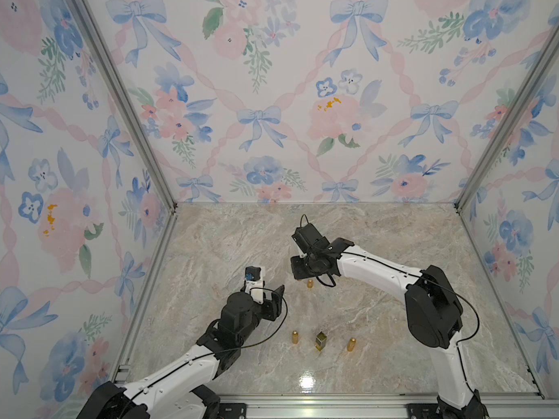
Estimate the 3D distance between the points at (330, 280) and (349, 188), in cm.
53.7
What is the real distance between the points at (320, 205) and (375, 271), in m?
0.66
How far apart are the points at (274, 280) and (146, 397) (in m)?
0.58
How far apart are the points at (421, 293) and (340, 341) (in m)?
0.42
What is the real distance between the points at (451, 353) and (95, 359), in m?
0.88
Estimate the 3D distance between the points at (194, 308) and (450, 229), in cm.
96.6
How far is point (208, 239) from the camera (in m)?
1.13
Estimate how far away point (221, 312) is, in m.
0.63
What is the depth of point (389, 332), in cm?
90.7
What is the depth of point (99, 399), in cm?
43.5
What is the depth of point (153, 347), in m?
0.87
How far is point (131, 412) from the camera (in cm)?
42.6
